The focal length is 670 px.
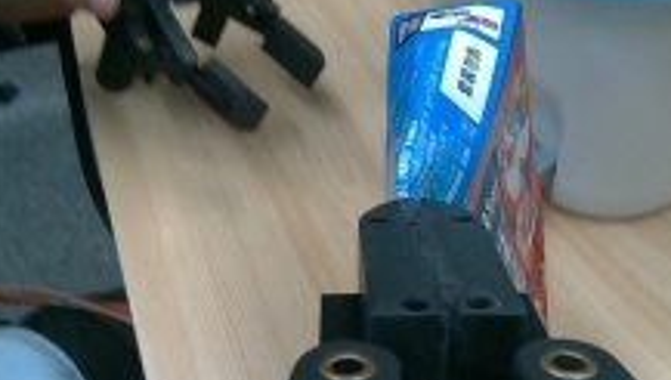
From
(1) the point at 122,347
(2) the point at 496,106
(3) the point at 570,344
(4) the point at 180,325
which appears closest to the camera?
(3) the point at 570,344

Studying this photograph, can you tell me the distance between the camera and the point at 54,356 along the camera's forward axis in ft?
1.20

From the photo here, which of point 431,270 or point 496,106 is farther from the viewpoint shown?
point 496,106

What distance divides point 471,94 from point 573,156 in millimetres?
174

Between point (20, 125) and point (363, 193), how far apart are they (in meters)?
1.42

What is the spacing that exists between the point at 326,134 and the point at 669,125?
0.626 feet

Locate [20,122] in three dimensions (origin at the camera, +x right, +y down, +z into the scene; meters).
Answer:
(-0.728, -0.157, 1.579)

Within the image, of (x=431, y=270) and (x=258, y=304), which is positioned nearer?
(x=431, y=270)

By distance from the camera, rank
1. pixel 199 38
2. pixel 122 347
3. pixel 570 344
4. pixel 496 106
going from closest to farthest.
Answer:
pixel 570 344 → pixel 496 106 → pixel 122 347 → pixel 199 38

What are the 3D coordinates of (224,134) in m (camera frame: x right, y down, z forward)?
(-0.067, -0.034, 0.412)

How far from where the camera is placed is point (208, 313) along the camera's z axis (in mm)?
315

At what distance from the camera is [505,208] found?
166 mm

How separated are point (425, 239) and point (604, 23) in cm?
19.3

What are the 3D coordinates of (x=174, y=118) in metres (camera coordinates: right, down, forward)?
(-0.101, -0.044, 0.427)

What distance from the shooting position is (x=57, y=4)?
36.1 centimetres

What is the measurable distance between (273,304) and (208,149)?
0.412 feet

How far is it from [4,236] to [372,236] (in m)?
1.37

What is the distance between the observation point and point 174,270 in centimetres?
33.5

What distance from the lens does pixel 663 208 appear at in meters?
0.34

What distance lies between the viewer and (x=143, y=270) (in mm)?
337

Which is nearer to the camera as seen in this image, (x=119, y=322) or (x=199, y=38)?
(x=119, y=322)

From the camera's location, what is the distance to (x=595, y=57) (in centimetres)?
27.3

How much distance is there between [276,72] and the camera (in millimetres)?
456
